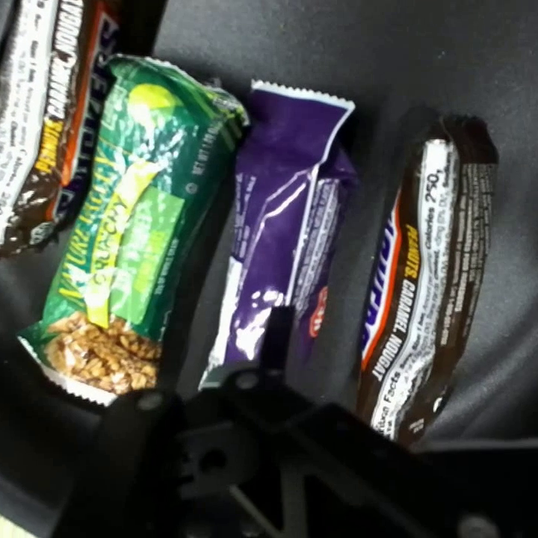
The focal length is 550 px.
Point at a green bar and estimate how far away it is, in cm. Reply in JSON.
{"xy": [143, 201], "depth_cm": 17.9}
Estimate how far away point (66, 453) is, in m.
0.22
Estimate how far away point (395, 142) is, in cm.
18.8
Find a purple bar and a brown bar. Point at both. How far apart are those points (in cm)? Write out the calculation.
Purple bar: at (285, 201), depth: about 16.7 cm
Brown bar: at (430, 284), depth: about 17.2 cm
Offset in the image plane: about 5.2 cm
Depth offset = 17.2 - 16.7 = 0.5 cm
Distance = sqrt(offset in the image plane^2 + depth offset^2) = sqrt(5.2^2 + 0.5^2) = 5.2 cm
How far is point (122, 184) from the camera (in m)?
0.18
